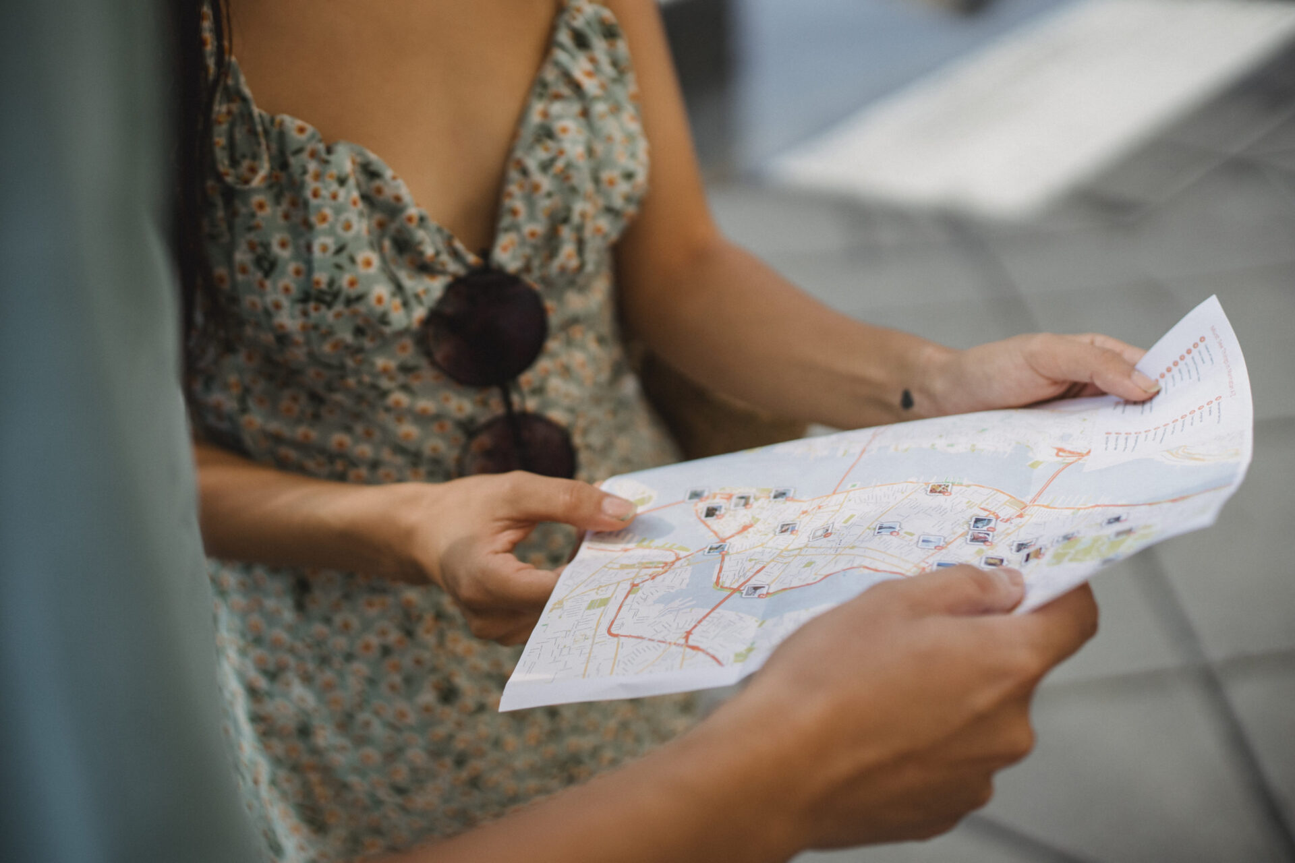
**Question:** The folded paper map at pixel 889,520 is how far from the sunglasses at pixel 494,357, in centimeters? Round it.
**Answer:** 27 cm.

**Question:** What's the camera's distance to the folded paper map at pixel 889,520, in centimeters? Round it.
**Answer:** 65 cm.

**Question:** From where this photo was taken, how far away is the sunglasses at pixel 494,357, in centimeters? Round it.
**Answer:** 80 cm.

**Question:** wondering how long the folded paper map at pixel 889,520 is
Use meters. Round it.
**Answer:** 0.36 m.

